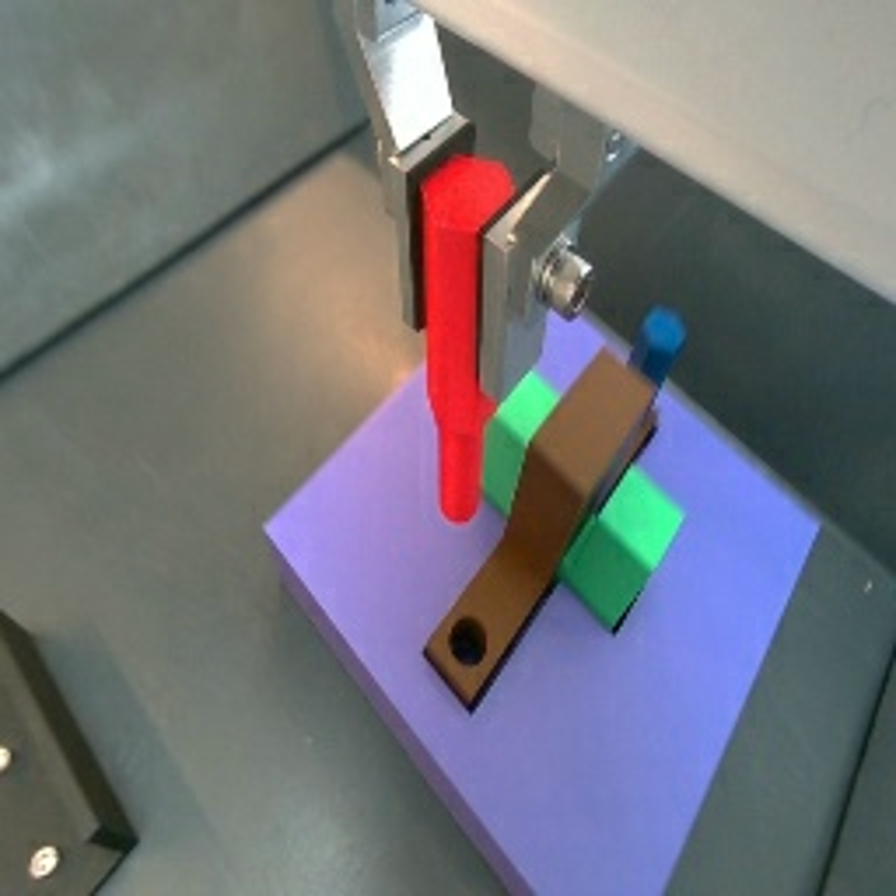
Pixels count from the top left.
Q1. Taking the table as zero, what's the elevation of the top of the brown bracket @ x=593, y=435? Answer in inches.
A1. It reaches 5.2 inches.

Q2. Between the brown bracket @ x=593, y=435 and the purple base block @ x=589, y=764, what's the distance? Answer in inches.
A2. They're about 4.6 inches apart.

